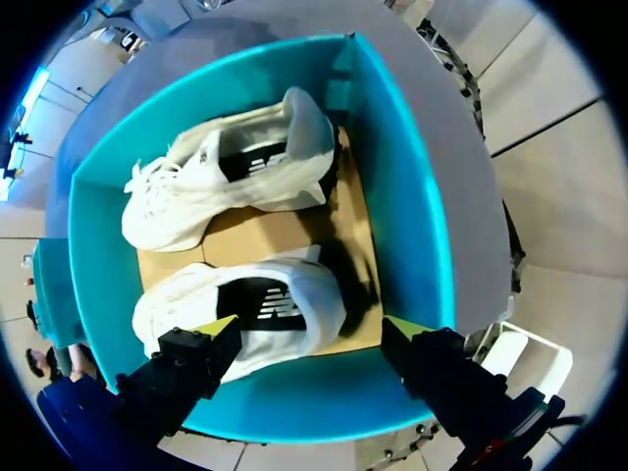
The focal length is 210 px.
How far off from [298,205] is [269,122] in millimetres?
94

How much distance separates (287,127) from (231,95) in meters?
0.06

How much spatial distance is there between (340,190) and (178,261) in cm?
23.6

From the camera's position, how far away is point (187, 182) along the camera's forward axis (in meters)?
0.14

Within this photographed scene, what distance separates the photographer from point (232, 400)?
14.9cm

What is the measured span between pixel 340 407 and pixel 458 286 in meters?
0.22

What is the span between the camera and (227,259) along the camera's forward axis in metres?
0.24

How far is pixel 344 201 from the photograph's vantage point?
232mm

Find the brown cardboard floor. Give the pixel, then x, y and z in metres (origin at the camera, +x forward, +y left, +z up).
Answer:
(276,231), at (0.236, 0.041, 0.011)

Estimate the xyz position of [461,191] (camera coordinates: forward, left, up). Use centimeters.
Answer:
(22.8, -20.7, 6.7)

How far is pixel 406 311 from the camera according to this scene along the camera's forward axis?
0.15 meters

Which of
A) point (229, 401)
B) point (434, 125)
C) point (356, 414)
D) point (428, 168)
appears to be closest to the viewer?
point (428, 168)

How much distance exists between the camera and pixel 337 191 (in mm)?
233

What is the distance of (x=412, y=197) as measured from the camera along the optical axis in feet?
0.37

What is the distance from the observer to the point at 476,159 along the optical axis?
22.7 cm

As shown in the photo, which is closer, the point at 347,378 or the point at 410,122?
the point at 410,122

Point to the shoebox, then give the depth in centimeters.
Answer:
(412, 217), 11.8 centimeters

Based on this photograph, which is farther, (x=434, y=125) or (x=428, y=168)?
(x=434, y=125)

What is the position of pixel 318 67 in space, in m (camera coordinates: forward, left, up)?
(0.130, -0.005, 0.147)
